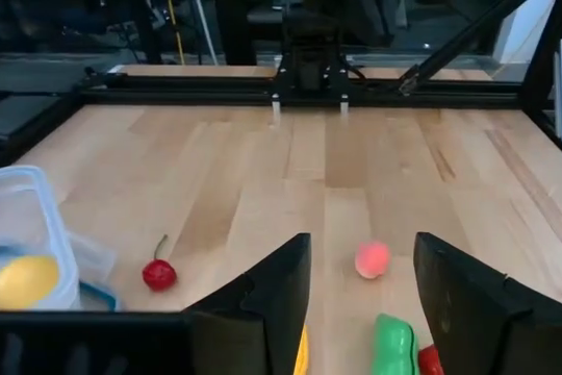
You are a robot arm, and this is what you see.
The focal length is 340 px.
### How much farther forward along the gripper's axis is the cherry seen at <158, 273> than the fingertips? No need to be exact. Reply in plain English.
The cherry seen at <158, 273> lies ahead of the gripper tips, along the gripper axis, by 14 centimetres.

### How much do the fingers need to go left or right to get in line with the cherry seen at <158, 273>? No need to be exact. Reply in plain English.
To line the gripper up with the cherry seen at <158, 273>, it needs to move 15 centimetres to the left.

### In this wrist-cam shot, should you move up or down to point straight at the cherry seen at <158, 273>? Reply in plain English.
For pointing at the cherry seen at <158, 273>, the required shift in the wrist image is down.

